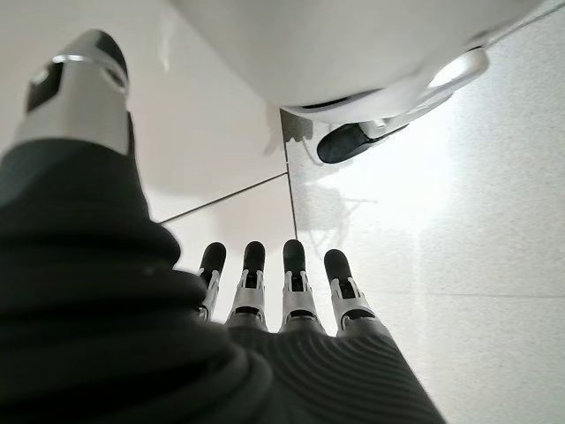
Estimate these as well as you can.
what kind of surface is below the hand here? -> It's a pale, glossy floor with thin dark seams and a bright light reflection.
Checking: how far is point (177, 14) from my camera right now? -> Approx. 24.4 centimeters
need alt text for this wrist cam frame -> A black and silver robotic hand reaches over a pale, shiny floor beside a smooth white rounded object.
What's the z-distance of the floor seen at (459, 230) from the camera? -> Approx. 52.9 centimeters
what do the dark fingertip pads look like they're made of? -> Black rubber or soft plastic
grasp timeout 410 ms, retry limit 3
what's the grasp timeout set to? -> 410 ms
